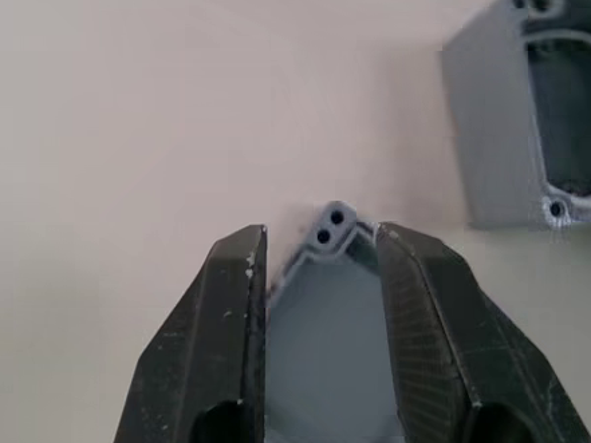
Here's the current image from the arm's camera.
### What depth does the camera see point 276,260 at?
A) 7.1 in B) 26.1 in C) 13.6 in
A)

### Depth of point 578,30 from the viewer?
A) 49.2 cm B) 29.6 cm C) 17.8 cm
C)

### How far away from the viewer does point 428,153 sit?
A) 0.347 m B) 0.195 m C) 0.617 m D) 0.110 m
B)

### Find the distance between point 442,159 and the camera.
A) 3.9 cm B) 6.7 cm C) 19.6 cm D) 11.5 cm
C)

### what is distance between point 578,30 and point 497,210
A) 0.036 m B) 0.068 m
B)

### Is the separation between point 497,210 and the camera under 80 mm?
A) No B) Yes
A)

